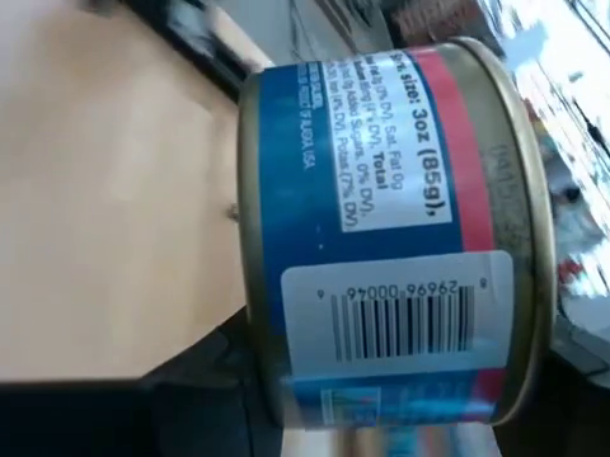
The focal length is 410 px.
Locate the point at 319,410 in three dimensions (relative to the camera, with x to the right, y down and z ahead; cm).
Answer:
(0.3, 3.3, 7.5)

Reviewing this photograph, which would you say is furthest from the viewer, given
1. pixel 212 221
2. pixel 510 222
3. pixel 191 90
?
pixel 191 90

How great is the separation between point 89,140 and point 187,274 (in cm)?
14.3

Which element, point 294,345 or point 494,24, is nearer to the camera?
point 294,345

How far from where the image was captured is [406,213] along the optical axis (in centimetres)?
6.3

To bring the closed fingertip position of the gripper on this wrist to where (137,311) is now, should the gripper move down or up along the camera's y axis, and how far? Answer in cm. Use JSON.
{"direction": "down", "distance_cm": 4.7}

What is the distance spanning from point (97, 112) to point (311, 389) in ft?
1.285

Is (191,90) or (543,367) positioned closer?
(543,367)

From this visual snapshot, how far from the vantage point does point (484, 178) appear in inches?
2.49

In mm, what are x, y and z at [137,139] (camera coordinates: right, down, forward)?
(-162, -87, 417)

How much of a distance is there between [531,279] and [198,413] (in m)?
0.051

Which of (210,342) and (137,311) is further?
(137,311)

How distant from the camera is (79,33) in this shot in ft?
1.352

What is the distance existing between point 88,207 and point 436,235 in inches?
13.30

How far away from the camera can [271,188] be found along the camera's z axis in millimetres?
66

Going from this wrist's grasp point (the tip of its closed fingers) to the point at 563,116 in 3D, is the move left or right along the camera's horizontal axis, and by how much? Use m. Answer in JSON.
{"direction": "right", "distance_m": 2.249}

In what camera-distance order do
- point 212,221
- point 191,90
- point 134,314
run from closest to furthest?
point 134,314 → point 212,221 → point 191,90

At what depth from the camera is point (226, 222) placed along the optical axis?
1.571 ft

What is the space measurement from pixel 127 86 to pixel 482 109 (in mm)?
442

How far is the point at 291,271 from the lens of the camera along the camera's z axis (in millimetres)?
65

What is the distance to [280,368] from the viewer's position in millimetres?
70

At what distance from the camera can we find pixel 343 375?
2.73 inches

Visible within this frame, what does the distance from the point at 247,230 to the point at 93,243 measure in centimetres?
30.6

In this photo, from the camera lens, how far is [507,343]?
65 mm

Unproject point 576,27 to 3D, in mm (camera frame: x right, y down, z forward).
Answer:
(2409, -1791, 3502)

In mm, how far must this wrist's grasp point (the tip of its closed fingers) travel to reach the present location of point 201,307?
315

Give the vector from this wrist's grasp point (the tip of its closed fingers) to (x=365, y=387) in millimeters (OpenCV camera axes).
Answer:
(-8, 9, -37)
